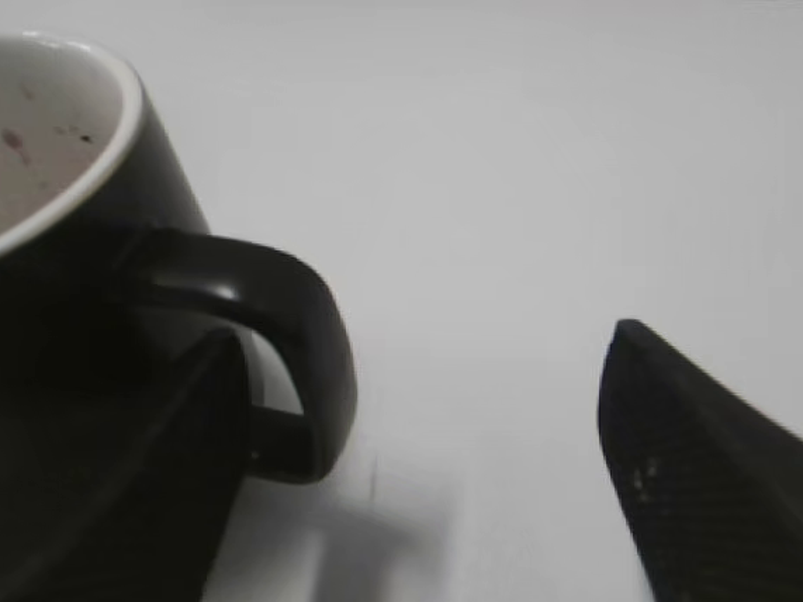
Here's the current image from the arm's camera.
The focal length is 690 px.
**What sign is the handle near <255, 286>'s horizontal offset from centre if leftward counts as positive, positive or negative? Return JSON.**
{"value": "positive"}

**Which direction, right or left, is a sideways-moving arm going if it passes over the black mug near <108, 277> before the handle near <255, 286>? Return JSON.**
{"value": "right"}

